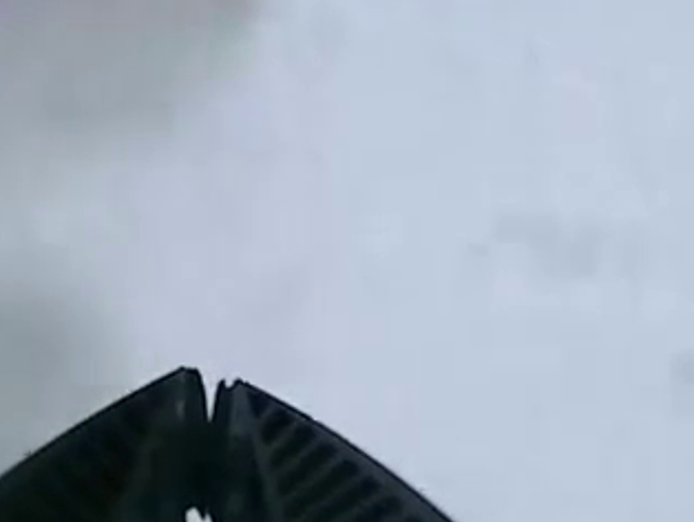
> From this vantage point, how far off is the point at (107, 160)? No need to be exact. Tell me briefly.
Depth: 0.16 m.
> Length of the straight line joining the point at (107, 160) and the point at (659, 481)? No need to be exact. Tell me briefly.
Best guess: 0.12 m.
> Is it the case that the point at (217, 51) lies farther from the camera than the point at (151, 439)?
yep
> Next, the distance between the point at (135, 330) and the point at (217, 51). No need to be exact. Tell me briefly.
approx 0.05 m
